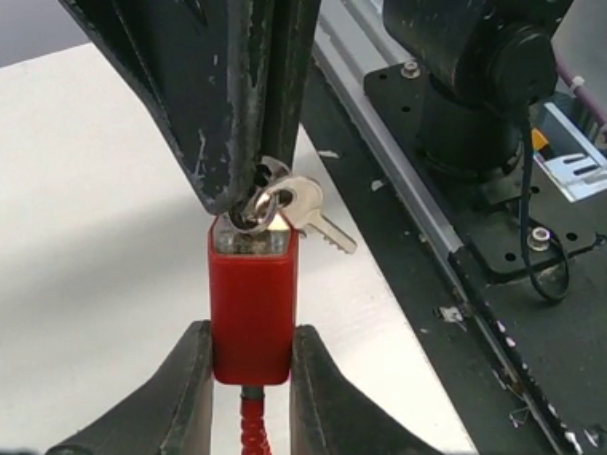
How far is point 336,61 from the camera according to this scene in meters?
0.511

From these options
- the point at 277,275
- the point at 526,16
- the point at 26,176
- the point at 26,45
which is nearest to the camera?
the point at 277,275

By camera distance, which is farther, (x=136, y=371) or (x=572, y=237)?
(x=572, y=237)

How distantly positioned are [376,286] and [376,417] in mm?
285

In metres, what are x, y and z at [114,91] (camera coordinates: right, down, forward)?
(-0.155, -0.111, 0.505)

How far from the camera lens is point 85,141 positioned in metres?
0.469

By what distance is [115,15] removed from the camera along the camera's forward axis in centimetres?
13.0

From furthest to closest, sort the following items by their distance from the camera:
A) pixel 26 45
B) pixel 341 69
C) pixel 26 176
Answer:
pixel 26 45
pixel 341 69
pixel 26 176

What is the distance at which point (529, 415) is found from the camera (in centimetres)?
33.4

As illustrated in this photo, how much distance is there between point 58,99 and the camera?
1.652ft

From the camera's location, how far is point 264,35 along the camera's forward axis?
0.115 metres

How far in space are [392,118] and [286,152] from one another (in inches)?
13.11

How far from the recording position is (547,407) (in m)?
0.321

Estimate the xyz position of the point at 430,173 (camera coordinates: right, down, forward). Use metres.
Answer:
(0.082, -0.035, 0.412)

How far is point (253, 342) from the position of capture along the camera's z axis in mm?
125

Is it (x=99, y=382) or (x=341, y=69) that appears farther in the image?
(x=341, y=69)

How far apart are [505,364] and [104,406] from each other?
0.734 feet

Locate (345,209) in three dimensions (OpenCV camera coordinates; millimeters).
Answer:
(27, -11, 410)

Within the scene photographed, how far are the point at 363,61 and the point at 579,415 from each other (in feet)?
1.027

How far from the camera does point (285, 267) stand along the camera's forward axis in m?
0.122

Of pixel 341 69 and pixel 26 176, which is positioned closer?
pixel 26 176

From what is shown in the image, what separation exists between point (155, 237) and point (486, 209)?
0.211 meters

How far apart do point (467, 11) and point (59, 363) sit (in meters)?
0.288
